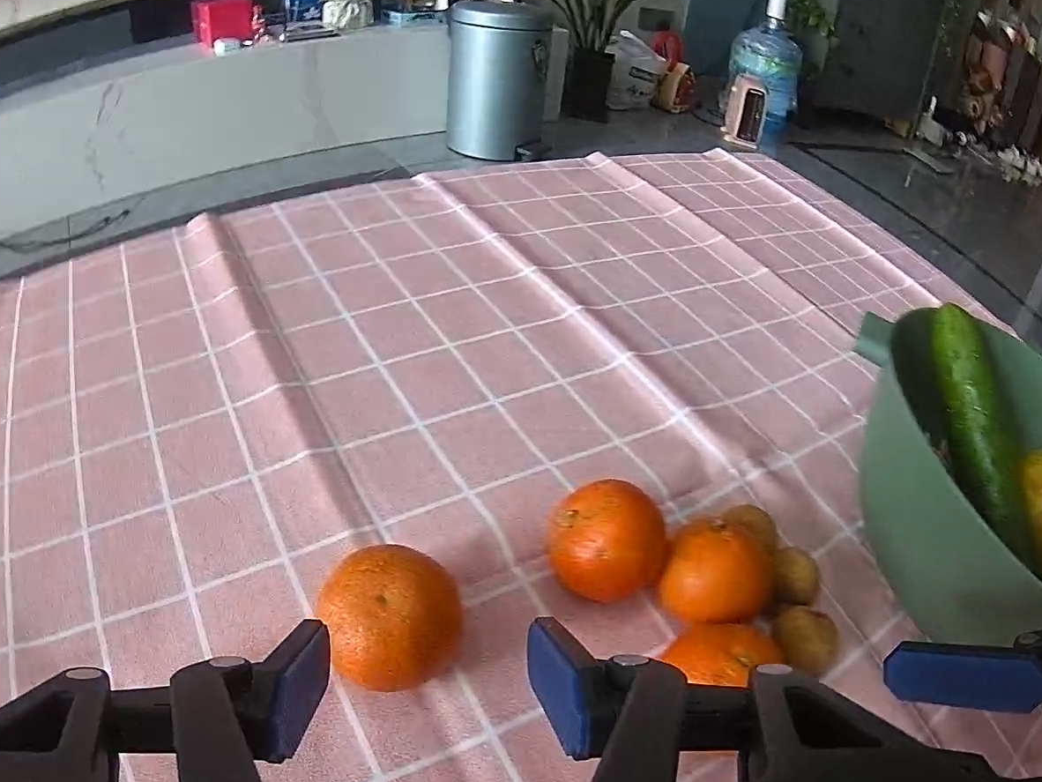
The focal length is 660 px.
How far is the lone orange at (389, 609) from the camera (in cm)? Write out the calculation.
True size ≈ 4.6 cm
Endpoints: (369, 547), (414, 687)
Size in pixels = sqrt((414 - 369)^2 + (687 - 547)^2) = 147 px
Depth = focal length * true size / size in pixels = 660 * 4.6 / 147 = 20.7 cm
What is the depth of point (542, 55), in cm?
132.0
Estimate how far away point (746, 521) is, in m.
0.237
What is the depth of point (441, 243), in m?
0.404
